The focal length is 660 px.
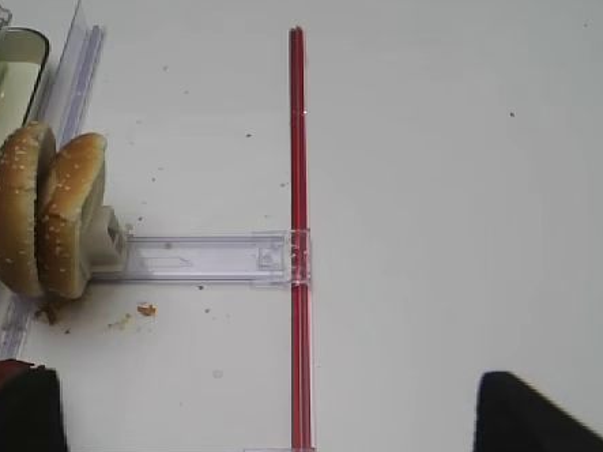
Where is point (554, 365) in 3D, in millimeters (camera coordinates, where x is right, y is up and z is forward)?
(137, -76, 367)

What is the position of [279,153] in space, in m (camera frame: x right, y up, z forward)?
(-0.015, 0.051, 0.463)

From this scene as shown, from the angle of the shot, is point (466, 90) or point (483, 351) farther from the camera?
point (466, 90)

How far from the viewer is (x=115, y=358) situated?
365 mm

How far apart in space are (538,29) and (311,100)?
0.200m

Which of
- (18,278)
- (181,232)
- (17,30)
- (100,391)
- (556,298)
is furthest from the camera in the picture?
(17,30)

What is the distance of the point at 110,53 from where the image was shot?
527mm

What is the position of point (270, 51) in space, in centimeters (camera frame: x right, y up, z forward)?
(-2.5, 13.9, 53.1)

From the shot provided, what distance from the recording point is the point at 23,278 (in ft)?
1.087

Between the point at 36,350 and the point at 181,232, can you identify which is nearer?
the point at 36,350

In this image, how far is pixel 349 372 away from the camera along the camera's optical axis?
1.190ft

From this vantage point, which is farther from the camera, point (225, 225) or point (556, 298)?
point (225, 225)

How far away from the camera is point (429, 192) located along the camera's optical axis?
442 mm

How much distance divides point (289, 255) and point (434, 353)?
0.342 feet

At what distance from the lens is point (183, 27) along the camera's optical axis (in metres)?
0.549

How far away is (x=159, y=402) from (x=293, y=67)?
0.928 feet

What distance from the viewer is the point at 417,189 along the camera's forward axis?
0.444m

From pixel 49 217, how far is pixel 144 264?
0.293ft

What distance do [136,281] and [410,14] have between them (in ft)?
1.068

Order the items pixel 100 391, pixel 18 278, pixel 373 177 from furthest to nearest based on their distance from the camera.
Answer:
pixel 373 177, pixel 100 391, pixel 18 278

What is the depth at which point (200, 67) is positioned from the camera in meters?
0.518

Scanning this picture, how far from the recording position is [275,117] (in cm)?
48.4

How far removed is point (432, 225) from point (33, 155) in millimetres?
240
